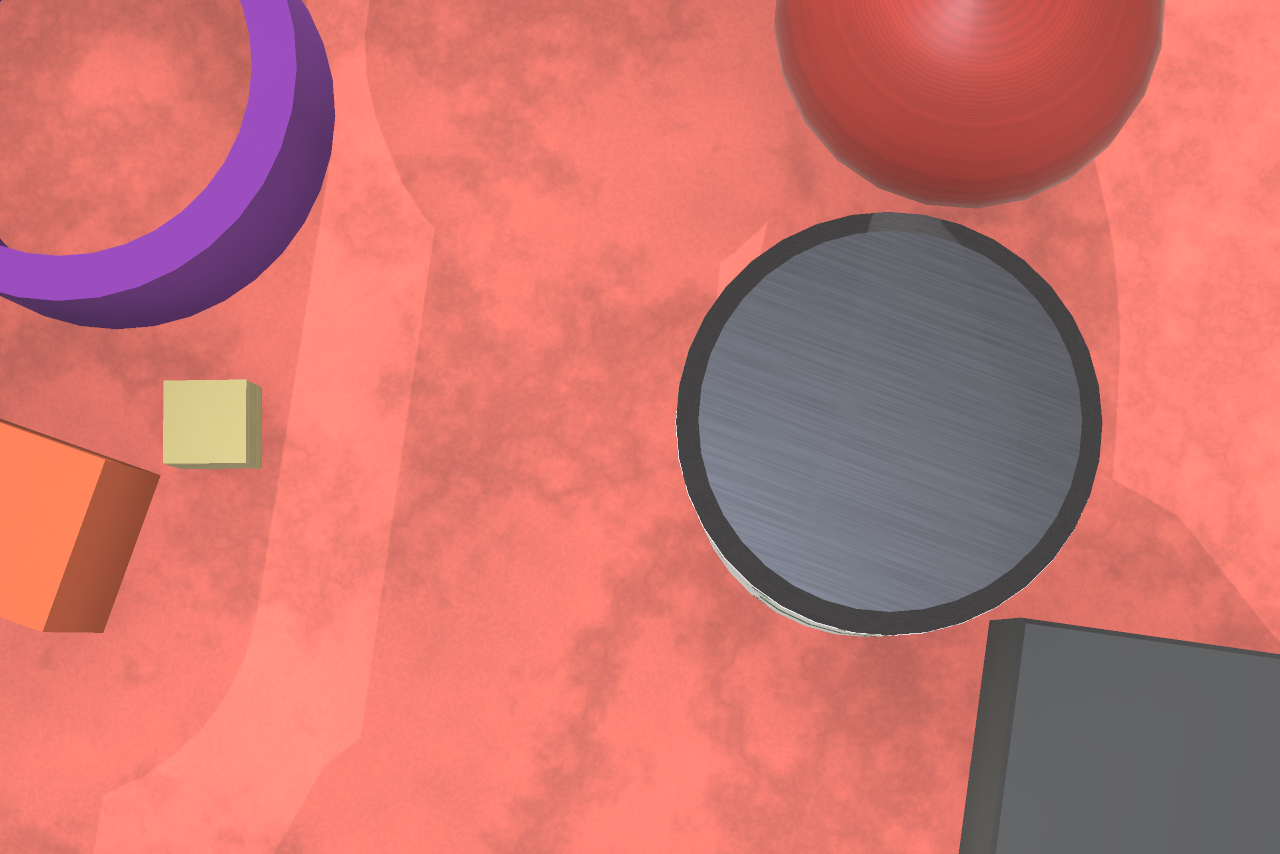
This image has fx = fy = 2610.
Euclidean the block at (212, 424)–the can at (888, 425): 17 cm.
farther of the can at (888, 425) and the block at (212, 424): The block.
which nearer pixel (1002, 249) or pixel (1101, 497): Pixel (1002, 249).
